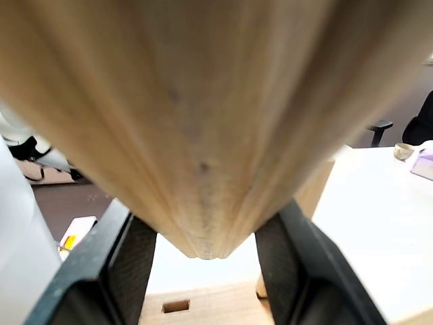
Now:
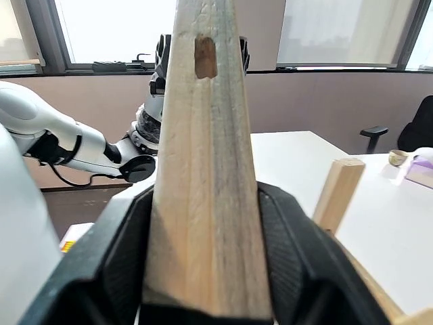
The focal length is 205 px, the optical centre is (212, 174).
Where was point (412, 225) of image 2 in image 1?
[417, 219]
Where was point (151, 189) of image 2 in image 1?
moved
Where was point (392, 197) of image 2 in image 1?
[397, 191]
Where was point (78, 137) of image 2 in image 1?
moved
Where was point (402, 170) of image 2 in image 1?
[408, 164]
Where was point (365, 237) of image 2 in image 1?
[369, 233]
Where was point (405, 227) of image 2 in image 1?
[410, 222]
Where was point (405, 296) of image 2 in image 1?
[410, 292]
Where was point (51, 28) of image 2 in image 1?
hidden
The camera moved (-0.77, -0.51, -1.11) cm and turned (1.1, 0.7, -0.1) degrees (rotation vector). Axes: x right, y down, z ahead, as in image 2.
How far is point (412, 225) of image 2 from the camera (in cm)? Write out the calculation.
Match in image 1: (417, 219)
Lens distortion: small
Without the rotation = (417, 219) rotated by (-1.1, -0.7, 0.1) degrees = (413, 223)
Disparity in y = 223 - 225 = -2 px, too small to triangulate
Depth: about 46.3 cm
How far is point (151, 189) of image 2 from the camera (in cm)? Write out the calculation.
Match in image 1: it moved, so can't triangulate
Depth: about 8.1 cm
